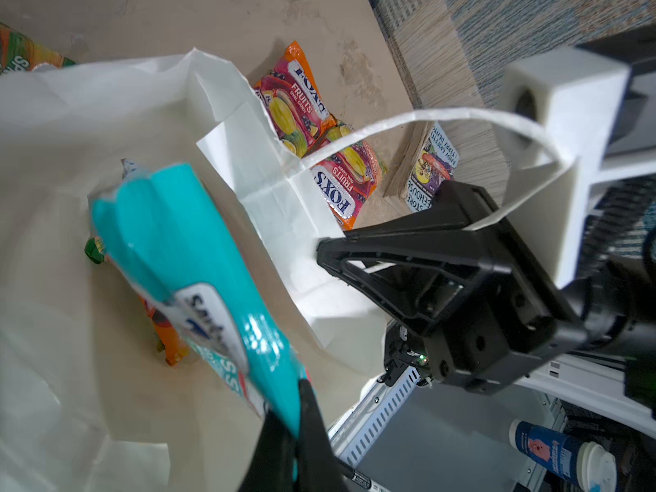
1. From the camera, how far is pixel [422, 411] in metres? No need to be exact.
The z-distance from the camera to pixel [422, 411] is 0.56 meters.
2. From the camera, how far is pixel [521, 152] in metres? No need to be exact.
The z-distance from the camera to pixel [521, 152] is 0.12 meters.
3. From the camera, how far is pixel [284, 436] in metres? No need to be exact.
The z-distance from the camera to pixel [284, 436] is 0.07 meters.
